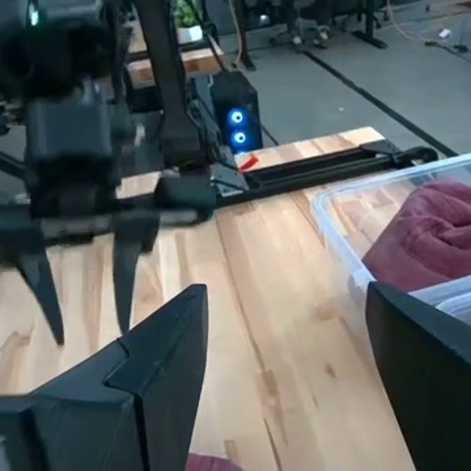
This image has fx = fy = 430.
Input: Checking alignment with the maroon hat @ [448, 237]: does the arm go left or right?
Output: right
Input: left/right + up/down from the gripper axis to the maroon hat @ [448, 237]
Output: right 6.6 in, then down 3.4 in
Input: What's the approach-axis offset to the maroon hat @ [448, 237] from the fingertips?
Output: 10.6 in
